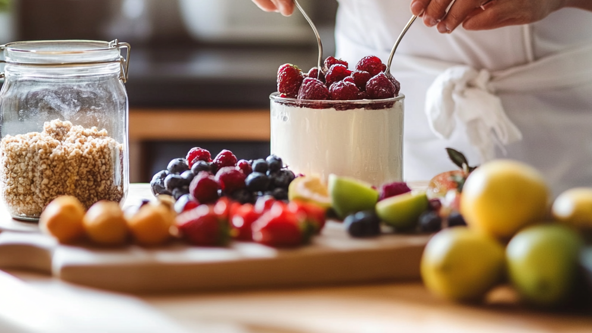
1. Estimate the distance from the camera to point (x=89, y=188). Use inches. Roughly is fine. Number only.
42
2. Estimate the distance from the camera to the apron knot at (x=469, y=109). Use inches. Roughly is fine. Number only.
48
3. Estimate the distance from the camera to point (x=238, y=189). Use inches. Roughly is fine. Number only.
40
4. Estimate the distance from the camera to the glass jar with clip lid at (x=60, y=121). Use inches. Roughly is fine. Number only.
43
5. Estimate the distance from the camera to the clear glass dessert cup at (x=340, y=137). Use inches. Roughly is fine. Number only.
42
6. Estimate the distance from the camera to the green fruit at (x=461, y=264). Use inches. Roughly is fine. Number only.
33
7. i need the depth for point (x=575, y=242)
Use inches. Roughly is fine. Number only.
33
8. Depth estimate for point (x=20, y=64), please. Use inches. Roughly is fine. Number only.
42
